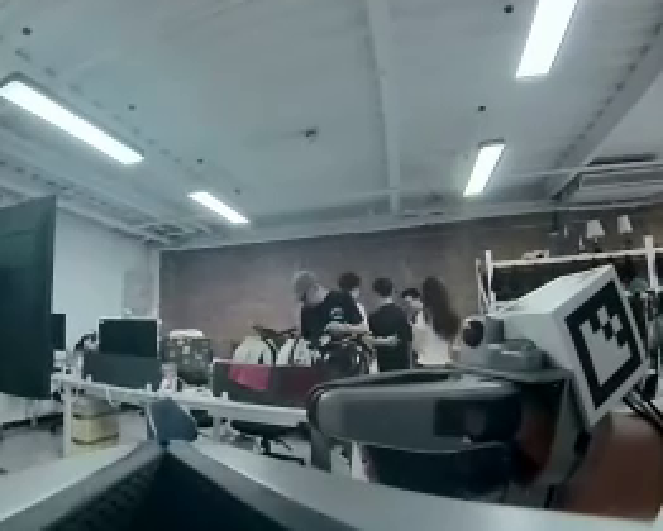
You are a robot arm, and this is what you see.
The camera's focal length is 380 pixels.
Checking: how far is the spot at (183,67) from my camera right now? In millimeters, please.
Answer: That's 2209 millimeters.
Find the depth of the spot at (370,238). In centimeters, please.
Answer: The depth is 531.1 centimeters.
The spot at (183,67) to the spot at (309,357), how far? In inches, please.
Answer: The distance is about 81.8 inches.
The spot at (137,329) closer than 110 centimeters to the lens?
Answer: Nope
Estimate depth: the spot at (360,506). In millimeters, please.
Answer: Around 74 millimeters.
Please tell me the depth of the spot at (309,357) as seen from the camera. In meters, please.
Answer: It's roughly 2.454 meters from the lens.
